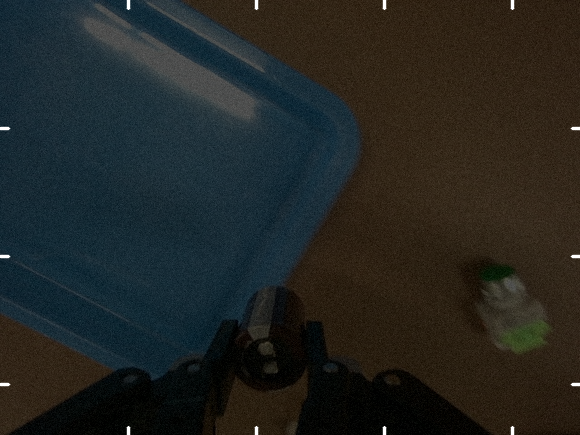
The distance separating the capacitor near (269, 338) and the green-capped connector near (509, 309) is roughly 0.217 meters.
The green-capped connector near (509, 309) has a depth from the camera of 0.265 meters.
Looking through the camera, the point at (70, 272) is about 0.291 meters away.
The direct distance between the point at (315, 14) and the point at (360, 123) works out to 0.083 meters.
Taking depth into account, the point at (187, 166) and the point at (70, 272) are 0.136 meters apart.
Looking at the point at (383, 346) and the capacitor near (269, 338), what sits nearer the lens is the capacitor near (269, 338).
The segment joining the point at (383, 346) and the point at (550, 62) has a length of 0.252 meters.
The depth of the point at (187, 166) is 0.271 meters.
